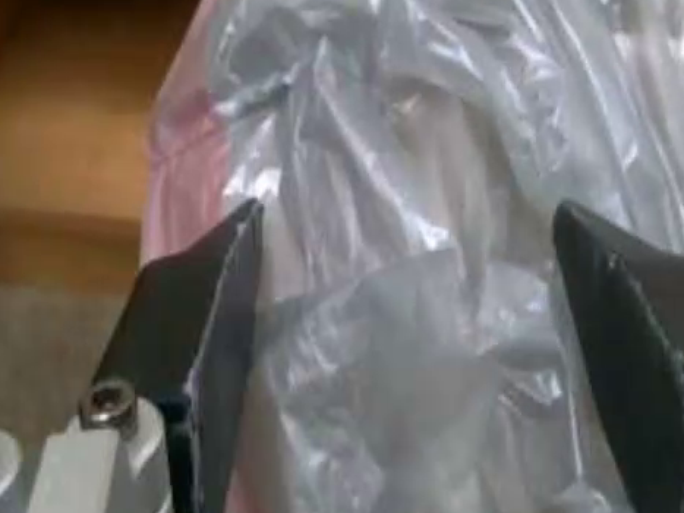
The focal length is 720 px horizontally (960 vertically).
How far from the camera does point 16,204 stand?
41.0 centimetres

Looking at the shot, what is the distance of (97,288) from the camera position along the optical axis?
451 millimetres

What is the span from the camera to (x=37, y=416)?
41.8cm

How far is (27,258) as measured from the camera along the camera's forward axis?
1.442 feet

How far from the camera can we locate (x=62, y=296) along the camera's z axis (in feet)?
1.493
